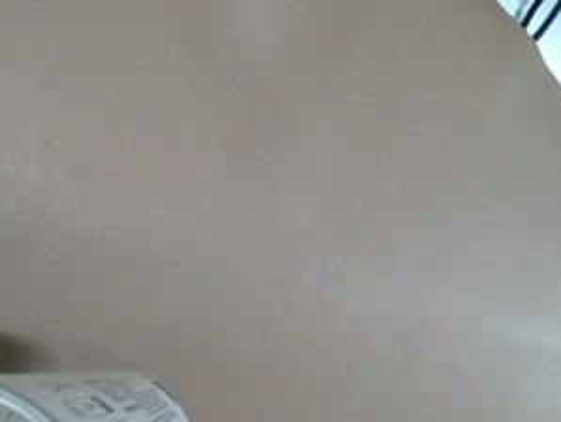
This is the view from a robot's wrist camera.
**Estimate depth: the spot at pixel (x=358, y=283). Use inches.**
It's roughly 22.9 inches from the lens.

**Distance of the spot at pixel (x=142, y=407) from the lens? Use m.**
Looks like 0.206 metres.

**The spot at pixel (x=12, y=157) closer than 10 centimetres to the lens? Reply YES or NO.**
NO.

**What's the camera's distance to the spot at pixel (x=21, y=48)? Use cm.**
The depth is 31.1 centimetres.

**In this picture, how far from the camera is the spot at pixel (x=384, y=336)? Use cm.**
Depth: 63.6 centimetres.

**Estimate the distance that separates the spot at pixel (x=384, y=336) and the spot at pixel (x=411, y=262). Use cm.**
I get 6.7 centimetres.

